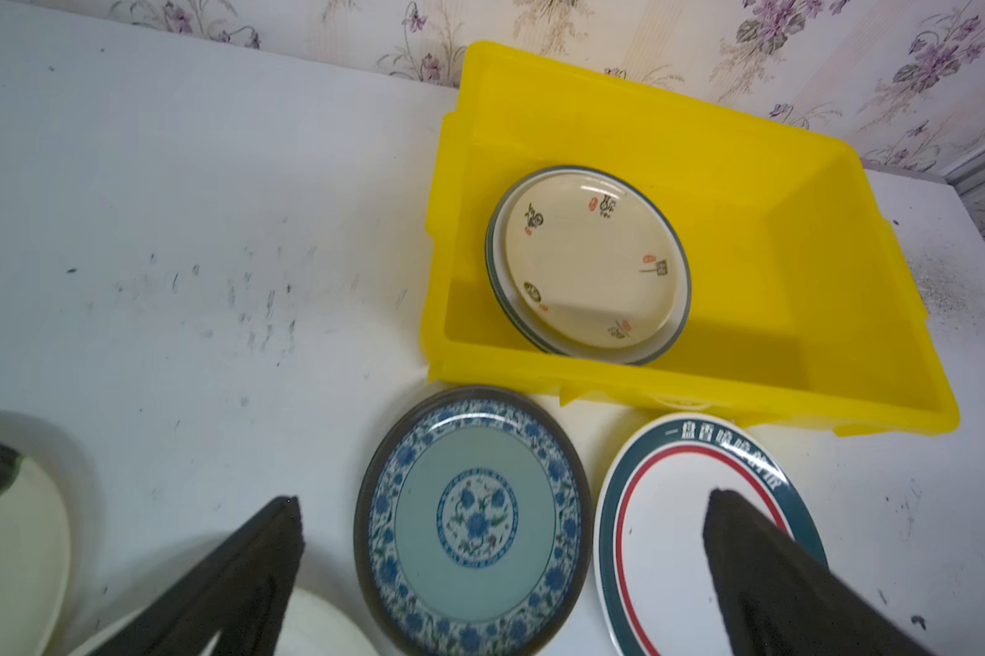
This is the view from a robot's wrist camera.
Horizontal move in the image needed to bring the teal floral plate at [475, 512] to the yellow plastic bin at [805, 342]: right.
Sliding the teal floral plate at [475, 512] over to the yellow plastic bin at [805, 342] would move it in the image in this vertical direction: up.
